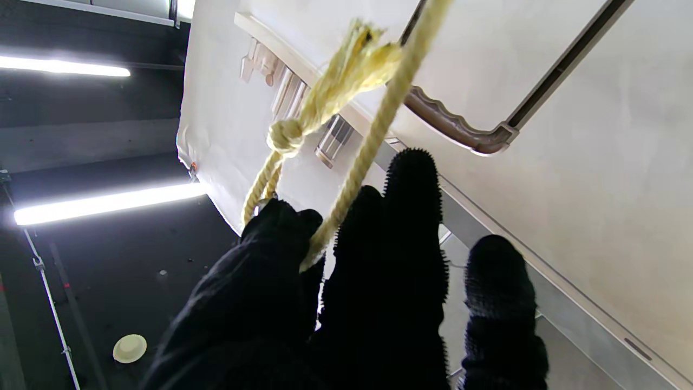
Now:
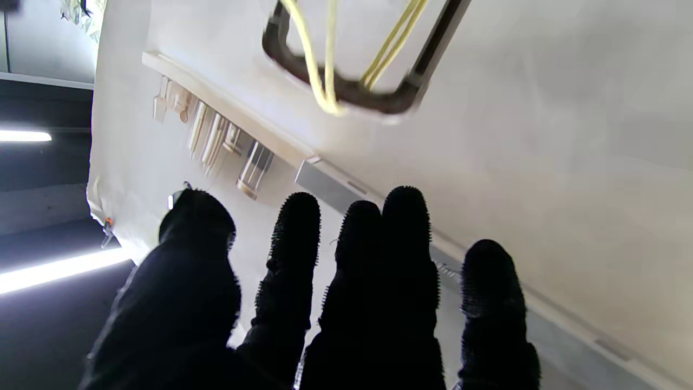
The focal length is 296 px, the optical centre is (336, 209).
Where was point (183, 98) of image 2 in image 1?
[270, 62]
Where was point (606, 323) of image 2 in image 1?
[636, 324]
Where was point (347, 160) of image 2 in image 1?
[422, 145]
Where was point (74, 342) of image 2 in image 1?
[150, 258]
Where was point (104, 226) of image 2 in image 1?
[189, 170]
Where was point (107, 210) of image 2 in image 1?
[192, 156]
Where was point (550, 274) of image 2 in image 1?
[596, 276]
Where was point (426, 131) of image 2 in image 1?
hidden
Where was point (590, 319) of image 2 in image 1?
[623, 318]
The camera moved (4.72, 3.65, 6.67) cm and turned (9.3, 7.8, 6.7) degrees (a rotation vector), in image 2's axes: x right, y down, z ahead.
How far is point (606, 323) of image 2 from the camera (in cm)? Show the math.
Match in image 1: (636, 324)
Lens distortion: too large to triangulate
Depth: about 28.5 cm
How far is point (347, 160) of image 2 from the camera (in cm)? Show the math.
Match in image 1: (422, 145)
Lens distortion: small
Without the rotation = (422, 145) rotated by (-9.3, -7.8, -6.7) degrees = (373, 188)
Parallax in y = 188 - 160 = 28 px
Pixels from centre = 188 - 209 = -21 px
Depth = (focal length * move down - pixels from centre * move ahead) / parallax = (296 * 3.65 - (-21) * 6.67) / 28 = (1080.4 - (-140.07)) / 28 = 1220.47 / 28 = 43.6 cm
